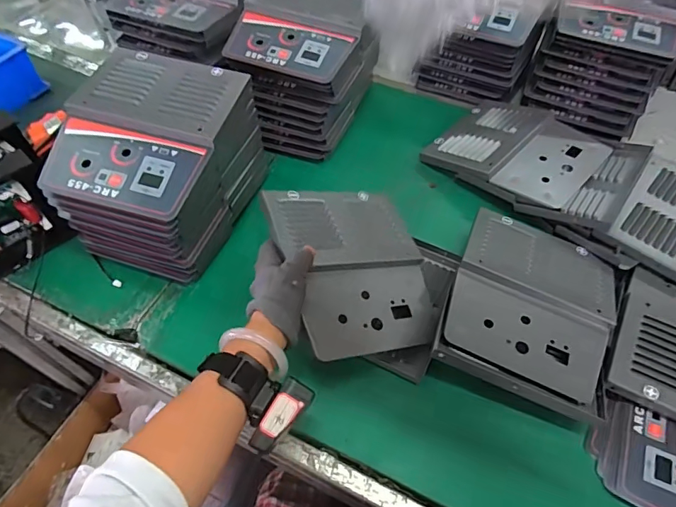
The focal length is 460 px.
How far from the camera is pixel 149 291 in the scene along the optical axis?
58.6 cm

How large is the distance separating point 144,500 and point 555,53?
77.5 centimetres

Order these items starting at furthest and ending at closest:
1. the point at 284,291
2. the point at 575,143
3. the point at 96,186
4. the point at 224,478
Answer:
the point at 224,478, the point at 575,143, the point at 96,186, the point at 284,291

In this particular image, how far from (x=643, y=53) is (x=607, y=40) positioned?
5.3 centimetres

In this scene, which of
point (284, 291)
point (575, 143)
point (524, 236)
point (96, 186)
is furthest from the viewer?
point (575, 143)

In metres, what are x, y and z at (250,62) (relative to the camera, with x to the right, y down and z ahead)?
(-0.121, -0.264, 0.644)

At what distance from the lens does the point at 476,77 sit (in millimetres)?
778

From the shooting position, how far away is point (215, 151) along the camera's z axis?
529 millimetres

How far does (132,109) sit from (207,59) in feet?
0.67

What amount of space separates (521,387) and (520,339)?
0.175 ft

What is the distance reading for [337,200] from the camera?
580 millimetres

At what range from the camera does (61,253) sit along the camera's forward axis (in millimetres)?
616

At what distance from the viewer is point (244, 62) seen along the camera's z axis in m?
0.65

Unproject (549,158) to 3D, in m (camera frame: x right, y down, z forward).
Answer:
(0.302, -0.136, 0.658)

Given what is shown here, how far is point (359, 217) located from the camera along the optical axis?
1.852 ft

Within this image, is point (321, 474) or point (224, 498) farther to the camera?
point (224, 498)

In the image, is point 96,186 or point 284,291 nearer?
point 284,291

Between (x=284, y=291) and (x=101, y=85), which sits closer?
(x=284, y=291)

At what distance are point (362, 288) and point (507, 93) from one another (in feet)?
1.61

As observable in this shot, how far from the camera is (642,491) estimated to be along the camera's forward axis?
17.04 inches

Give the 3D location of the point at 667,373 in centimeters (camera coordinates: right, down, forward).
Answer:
(34.4, 12.5, 47.2)

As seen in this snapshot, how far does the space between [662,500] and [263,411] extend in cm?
38.5

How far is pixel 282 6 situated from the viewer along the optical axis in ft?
2.62
